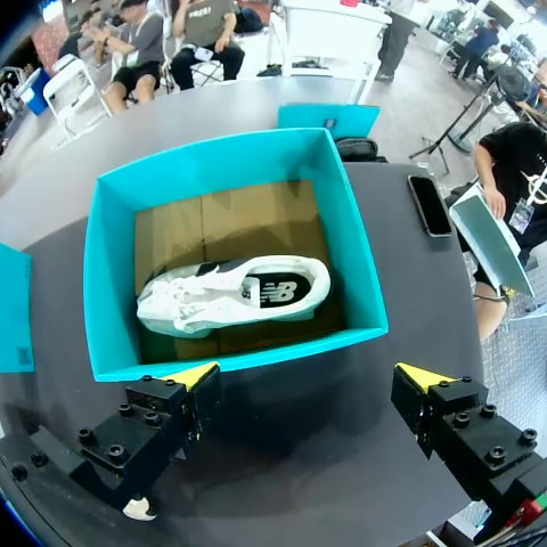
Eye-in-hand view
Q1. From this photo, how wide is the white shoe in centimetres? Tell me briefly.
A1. To fit around the white shoe, the fingers should spread 7.8 cm.

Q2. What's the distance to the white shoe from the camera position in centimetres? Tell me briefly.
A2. The camera is separated from the white shoe by 27.7 cm.

